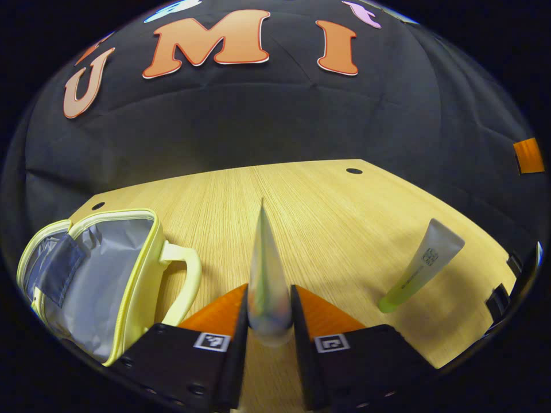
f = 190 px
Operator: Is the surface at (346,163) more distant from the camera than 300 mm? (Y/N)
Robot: Y
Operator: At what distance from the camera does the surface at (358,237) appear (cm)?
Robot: 28.3 cm or so.
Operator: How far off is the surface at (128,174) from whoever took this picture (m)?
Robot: About 0.497 m.
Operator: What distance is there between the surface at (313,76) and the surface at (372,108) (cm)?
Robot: It comes to 29.1 cm.
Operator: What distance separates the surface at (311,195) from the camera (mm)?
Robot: Around 421 mm.
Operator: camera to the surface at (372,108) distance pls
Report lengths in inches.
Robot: I'd say 22.1 in.
